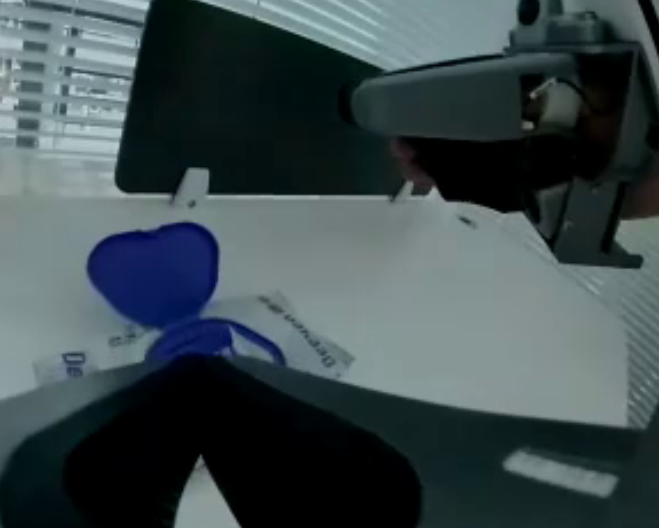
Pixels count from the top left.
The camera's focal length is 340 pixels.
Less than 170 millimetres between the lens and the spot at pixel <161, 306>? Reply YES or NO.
NO.
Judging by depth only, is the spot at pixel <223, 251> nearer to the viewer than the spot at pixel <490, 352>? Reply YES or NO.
YES.
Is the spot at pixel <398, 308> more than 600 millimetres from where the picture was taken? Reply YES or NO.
NO.
